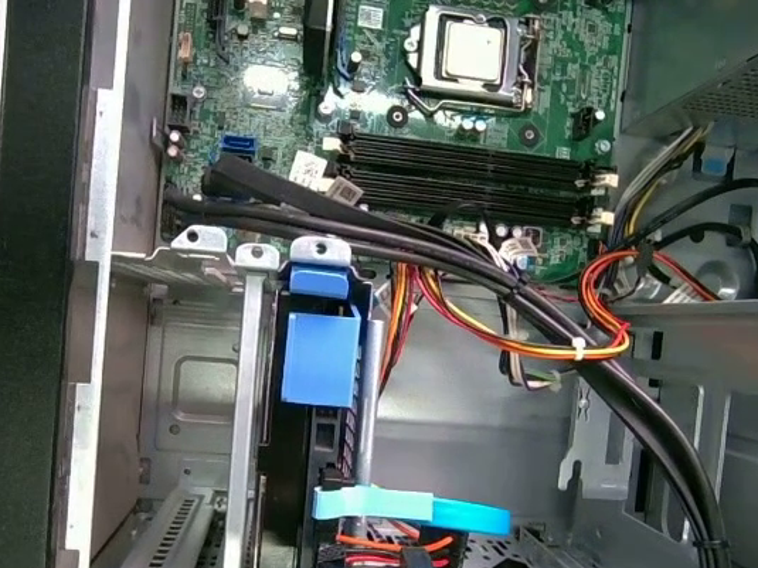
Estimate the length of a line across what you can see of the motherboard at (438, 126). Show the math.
Actual span ~ 24.4 cm
Opposite edges: (167, 103), (613, 142)
Span in the image = sqrt((613 - 167)**2 + (142 - 103)**2) = 448 px
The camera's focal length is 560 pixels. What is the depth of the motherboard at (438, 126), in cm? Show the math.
Distance from the camera = focal length * actual span / span in the image = 560 * 24.4 / 448 = 30.5 cm
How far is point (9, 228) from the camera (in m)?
0.14
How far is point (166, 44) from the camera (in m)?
0.28
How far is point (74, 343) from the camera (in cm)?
14.3
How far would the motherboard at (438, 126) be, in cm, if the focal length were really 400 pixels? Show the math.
Distance from the camera = focal length * actual span / span in the image = 400 * 24.4 / 448 = 21.8 cm
